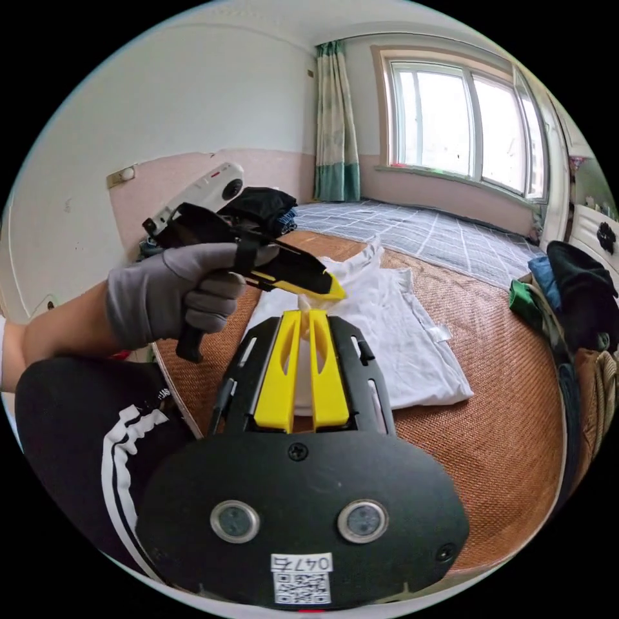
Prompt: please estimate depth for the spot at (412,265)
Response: 1.9 ft

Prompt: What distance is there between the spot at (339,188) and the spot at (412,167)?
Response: 3.2 ft

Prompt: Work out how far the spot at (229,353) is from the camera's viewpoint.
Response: 1.0 ft

